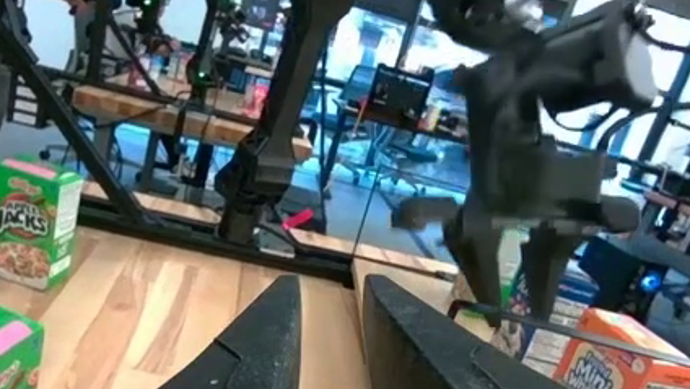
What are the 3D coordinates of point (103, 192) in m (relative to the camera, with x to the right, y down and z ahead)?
(-0.358, -0.003, 0.760)

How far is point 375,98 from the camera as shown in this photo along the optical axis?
12.310 ft

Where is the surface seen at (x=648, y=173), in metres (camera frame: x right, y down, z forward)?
(2.115, -0.144, 3.951)

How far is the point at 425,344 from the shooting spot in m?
0.076

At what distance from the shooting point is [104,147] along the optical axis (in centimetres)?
167.2

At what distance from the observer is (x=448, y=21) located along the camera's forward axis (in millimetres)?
462

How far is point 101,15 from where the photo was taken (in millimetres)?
1737

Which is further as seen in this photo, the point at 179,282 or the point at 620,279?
the point at 620,279

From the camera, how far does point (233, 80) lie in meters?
2.197

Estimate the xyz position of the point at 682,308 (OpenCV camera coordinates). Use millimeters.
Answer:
(2058, 702, 3439)

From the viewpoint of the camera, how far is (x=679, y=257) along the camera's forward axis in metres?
3.282

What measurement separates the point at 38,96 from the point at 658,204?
3.867 metres

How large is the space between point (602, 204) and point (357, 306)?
36.7 cm

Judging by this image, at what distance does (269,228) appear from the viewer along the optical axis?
0.784m

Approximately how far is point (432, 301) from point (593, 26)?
37.8cm

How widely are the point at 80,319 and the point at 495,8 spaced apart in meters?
0.459

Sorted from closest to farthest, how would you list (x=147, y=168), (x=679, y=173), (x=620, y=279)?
1. (x=147, y=168)
2. (x=620, y=279)
3. (x=679, y=173)

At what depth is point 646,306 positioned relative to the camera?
318.9 cm

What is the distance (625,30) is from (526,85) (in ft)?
0.232

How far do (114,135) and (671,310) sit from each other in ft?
11.488

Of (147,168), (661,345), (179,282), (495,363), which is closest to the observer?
(495,363)

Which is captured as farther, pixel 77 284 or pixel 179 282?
pixel 179 282

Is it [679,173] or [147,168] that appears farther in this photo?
[679,173]
